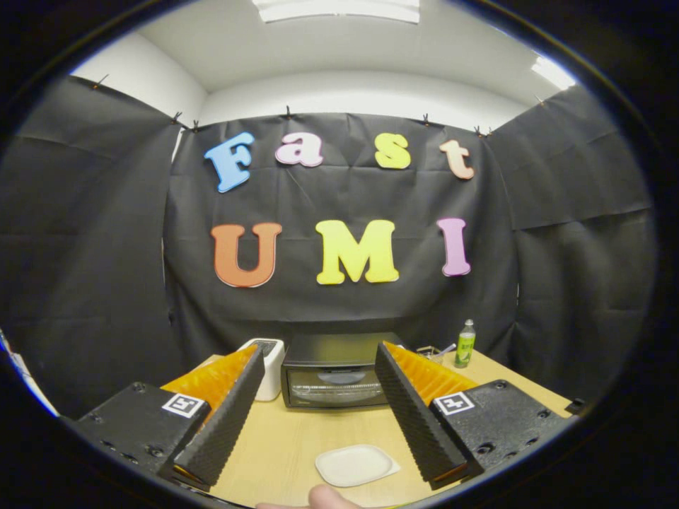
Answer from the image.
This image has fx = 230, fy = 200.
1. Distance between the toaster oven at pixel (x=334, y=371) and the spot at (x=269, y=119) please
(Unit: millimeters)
~1338 mm.
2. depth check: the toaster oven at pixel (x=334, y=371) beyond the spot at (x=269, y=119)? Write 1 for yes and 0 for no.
0
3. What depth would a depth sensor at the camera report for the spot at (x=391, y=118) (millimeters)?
~1076 mm.
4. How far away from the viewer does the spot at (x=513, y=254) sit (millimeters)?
~997 mm.
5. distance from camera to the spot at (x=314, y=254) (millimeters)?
~937 mm.
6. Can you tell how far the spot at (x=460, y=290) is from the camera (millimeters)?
~951 mm.
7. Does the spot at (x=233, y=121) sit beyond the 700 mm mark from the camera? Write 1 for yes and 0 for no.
1
